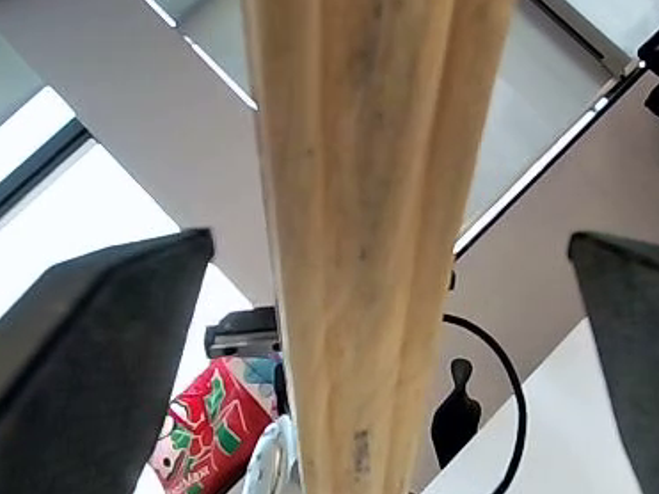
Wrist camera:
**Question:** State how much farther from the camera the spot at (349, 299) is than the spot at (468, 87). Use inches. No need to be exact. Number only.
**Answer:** 1

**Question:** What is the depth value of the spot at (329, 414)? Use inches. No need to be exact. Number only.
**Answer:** 4

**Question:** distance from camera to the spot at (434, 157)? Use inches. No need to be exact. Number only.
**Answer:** 3

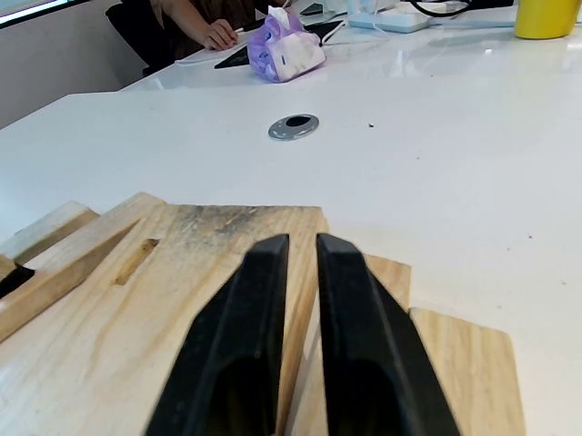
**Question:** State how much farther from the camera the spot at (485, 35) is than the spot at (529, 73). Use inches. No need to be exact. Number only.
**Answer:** 5

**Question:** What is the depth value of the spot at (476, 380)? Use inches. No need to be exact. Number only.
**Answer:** 4

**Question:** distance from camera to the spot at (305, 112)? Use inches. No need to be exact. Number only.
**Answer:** 13

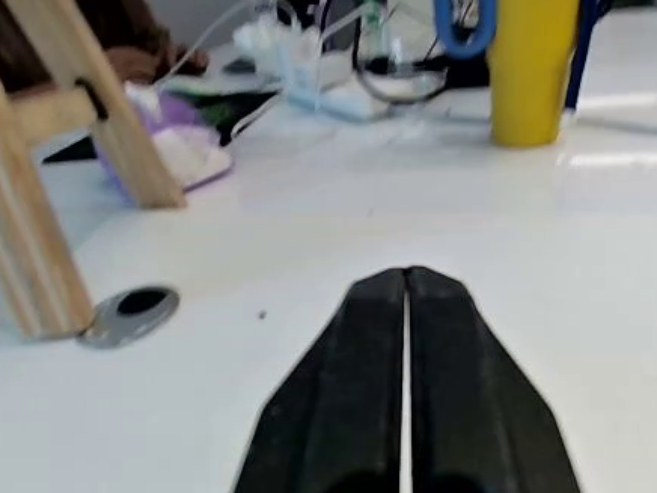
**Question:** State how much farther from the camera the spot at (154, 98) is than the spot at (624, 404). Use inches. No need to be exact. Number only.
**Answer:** 12

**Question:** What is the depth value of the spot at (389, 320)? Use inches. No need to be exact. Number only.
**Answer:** 3

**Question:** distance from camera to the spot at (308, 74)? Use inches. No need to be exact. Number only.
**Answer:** 25

